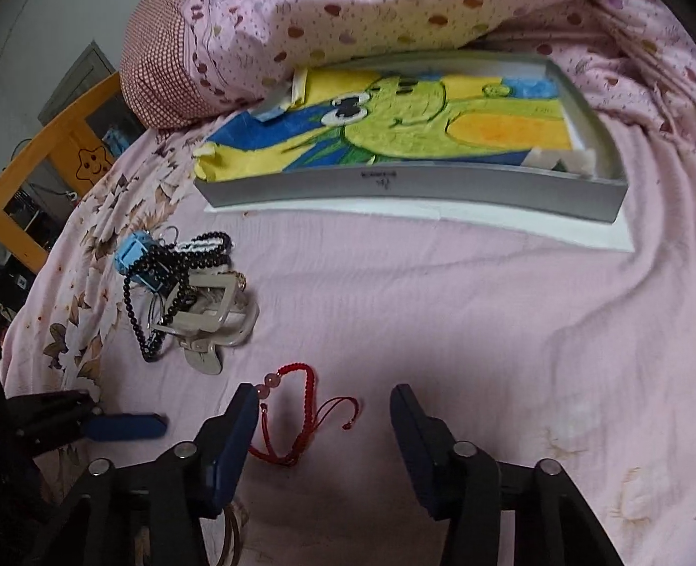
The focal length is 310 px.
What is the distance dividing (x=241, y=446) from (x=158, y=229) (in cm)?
29.7

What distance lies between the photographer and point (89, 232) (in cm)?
36.7

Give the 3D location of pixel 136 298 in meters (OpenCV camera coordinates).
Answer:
(-0.194, 0.010, 0.234)

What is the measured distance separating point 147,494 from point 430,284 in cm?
15.4

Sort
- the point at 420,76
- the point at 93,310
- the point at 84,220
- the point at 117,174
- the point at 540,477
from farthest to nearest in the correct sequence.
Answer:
the point at 117,174
the point at 84,220
the point at 420,76
the point at 93,310
the point at 540,477

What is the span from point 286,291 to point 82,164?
61.0 cm

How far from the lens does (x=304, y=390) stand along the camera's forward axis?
0.147 meters

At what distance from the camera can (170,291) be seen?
0.618 ft

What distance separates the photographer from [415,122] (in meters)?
0.257

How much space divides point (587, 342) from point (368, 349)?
4.47 inches

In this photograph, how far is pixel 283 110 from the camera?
1.133 ft

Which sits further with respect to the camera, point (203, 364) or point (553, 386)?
point (203, 364)

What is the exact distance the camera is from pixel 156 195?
318 millimetres

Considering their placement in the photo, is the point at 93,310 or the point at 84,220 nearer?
the point at 93,310

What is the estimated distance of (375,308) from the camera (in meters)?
0.161

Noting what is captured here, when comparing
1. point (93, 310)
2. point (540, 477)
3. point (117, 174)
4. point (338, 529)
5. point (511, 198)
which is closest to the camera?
point (540, 477)

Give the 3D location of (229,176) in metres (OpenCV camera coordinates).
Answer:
(-0.119, -0.112, 0.286)

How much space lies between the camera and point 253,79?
33.9cm

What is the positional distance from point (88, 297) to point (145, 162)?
0.273 metres

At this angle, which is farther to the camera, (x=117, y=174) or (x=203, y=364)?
(x=117, y=174)

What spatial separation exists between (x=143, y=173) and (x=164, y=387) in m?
0.407

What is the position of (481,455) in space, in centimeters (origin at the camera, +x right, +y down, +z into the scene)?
(3.9, 4.7, 7.0)

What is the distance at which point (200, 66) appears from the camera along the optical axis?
1.045ft
